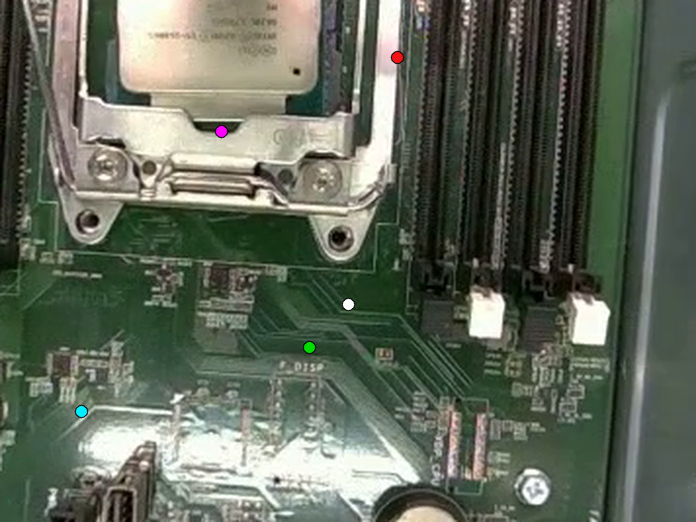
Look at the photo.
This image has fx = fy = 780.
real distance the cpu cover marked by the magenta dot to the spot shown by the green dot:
2.0 inches
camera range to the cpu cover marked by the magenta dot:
6.4 inches
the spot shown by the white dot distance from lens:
6.8 inches
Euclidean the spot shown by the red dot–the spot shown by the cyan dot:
4.2 inches
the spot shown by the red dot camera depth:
6.6 inches
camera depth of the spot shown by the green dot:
6.8 inches
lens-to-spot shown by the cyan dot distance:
6.8 inches
